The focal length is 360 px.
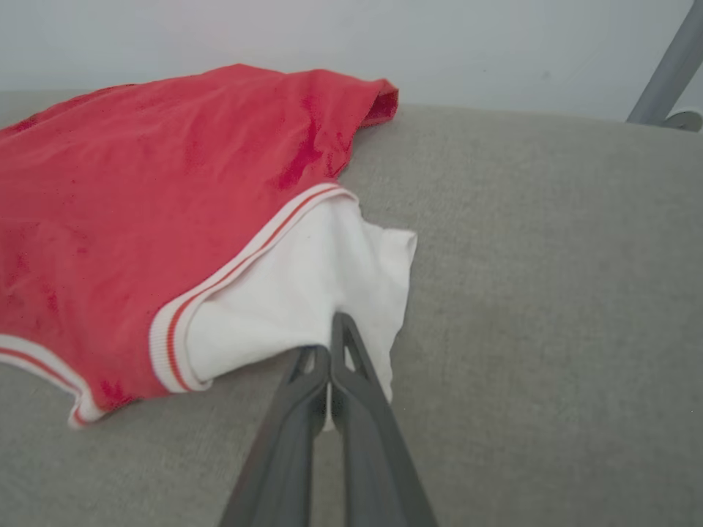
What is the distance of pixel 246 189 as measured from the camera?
0.26 metres

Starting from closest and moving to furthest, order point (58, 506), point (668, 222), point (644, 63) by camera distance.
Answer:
point (58, 506)
point (668, 222)
point (644, 63)

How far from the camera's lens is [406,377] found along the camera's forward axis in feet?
0.60

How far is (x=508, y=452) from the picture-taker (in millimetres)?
166

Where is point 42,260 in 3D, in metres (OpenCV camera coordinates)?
(-0.215, -0.002, 0.230)

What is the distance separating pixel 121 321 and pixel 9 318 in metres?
0.09

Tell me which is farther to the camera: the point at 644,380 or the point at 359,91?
the point at 359,91

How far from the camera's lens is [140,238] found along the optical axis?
0.24 meters

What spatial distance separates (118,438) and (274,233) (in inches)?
5.33

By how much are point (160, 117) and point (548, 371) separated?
369mm

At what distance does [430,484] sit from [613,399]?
0.328ft

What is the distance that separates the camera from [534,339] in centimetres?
19.6

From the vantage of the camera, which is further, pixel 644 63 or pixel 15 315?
pixel 644 63

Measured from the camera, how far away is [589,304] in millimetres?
210

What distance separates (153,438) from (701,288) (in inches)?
12.53

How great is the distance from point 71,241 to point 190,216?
8.6 centimetres

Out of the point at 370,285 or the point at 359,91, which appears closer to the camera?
the point at 370,285

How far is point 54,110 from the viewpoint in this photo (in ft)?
1.16

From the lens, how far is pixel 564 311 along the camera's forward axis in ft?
0.68

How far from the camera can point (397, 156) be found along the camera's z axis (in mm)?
278

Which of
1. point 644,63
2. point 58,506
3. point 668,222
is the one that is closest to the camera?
point 58,506

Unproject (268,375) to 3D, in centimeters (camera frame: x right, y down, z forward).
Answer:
(-4.4, 5.9, 18.6)

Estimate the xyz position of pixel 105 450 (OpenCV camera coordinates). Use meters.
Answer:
(-0.124, 0.095, 0.170)
